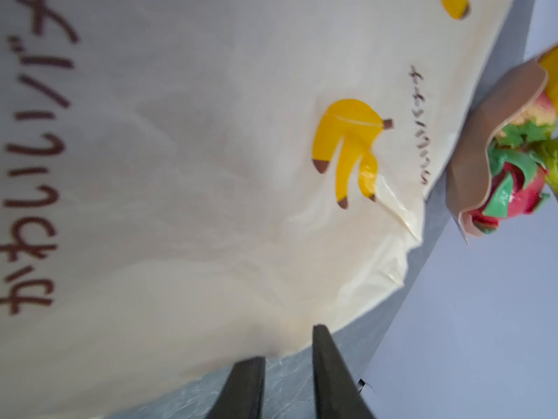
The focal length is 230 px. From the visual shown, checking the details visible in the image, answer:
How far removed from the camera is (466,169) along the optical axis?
0.874ft

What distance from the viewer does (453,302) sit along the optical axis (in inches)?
19.76

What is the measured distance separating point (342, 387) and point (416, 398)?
648 millimetres

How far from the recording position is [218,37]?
78mm

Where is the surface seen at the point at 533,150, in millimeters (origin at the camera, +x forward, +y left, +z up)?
(250, -277, 60)

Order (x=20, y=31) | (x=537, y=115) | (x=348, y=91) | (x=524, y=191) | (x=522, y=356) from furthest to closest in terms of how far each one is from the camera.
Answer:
(x=522, y=356) > (x=524, y=191) > (x=537, y=115) > (x=348, y=91) > (x=20, y=31)

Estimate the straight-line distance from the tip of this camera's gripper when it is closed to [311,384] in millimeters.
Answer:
283

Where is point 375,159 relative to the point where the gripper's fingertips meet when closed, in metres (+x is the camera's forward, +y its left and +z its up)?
(0.051, -0.060, 0.079)

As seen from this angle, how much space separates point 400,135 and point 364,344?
392 mm

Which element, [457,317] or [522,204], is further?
[457,317]

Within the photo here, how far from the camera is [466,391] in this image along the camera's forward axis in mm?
475

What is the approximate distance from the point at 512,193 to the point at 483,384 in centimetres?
41.0

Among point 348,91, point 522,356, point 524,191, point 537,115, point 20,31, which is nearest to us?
point 20,31

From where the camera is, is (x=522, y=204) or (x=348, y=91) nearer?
(x=348, y=91)

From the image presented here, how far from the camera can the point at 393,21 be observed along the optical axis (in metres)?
0.120

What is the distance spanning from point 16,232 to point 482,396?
0.701 metres

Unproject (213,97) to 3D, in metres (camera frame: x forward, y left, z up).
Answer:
(0.083, 0.023, 0.037)

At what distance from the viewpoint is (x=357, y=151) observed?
5.25 inches

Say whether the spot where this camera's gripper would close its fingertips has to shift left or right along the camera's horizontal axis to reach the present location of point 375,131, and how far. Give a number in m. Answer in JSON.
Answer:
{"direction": "right", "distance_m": 0.056}

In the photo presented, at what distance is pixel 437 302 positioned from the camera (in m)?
0.516

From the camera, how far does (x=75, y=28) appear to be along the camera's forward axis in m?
0.061

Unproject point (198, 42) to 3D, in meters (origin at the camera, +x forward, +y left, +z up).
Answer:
(0.076, 0.026, 0.050)

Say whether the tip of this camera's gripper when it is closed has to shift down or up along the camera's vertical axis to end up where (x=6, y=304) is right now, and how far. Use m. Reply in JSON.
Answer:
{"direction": "up", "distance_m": 0.025}

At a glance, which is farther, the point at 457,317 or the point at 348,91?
the point at 457,317

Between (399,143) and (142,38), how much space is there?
0.149 metres

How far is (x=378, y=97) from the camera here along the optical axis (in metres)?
0.131

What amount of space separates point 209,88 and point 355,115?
78 millimetres
